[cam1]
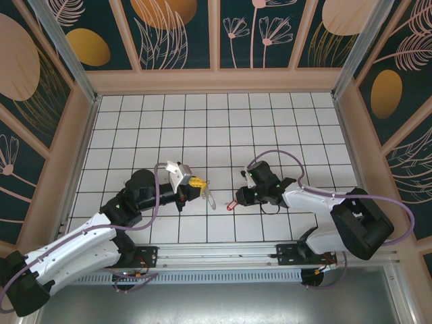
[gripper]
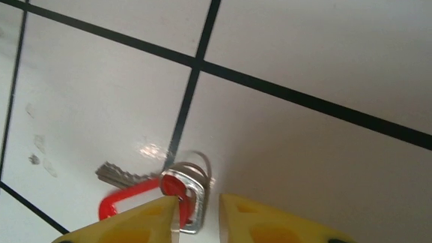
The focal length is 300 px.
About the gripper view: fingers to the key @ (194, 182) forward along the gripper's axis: 0.017 metres
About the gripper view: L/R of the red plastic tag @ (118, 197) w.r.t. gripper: left
